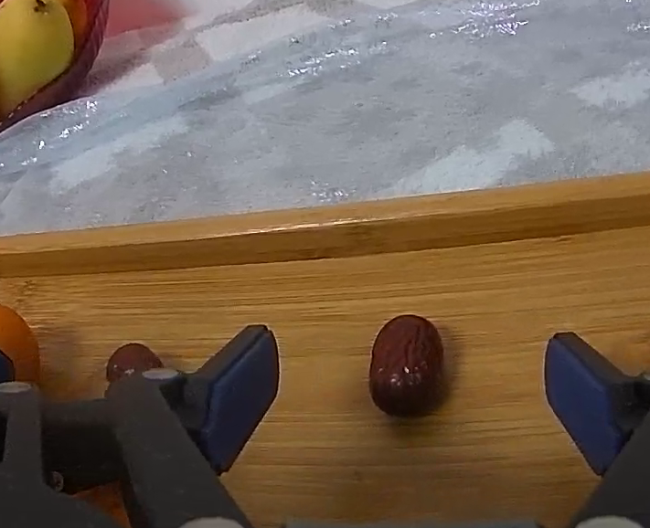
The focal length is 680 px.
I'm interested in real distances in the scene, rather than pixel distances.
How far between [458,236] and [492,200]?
0.017m

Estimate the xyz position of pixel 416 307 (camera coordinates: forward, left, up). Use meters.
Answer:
(0.221, -0.029, -0.014)

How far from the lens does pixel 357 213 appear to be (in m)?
0.238

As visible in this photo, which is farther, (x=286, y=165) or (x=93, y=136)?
(x=93, y=136)

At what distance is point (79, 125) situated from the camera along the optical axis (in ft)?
1.312

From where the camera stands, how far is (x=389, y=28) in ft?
1.327

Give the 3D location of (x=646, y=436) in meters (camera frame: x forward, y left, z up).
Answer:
(0.073, -0.038, -0.022)

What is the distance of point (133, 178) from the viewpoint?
35.0cm

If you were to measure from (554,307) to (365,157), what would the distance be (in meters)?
0.134

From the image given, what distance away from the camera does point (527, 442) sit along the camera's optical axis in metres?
0.176

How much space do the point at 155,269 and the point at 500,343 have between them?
0.462 ft

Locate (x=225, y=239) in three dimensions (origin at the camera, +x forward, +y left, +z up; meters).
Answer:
(0.252, 0.037, 0.009)

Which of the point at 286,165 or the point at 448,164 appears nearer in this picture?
the point at 448,164

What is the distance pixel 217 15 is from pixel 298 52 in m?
0.207

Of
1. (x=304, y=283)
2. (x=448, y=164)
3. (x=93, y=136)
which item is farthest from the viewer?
(x=93, y=136)

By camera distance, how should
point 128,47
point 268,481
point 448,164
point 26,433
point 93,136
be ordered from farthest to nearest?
point 128,47
point 93,136
point 448,164
point 268,481
point 26,433

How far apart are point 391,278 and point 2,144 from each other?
287mm

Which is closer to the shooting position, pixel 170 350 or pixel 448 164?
pixel 170 350

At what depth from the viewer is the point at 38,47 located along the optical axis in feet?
1.410

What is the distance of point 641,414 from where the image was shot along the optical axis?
8.7 centimetres

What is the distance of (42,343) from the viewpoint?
25.9cm

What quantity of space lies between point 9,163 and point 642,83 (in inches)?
14.32

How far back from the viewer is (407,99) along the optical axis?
1.111 feet
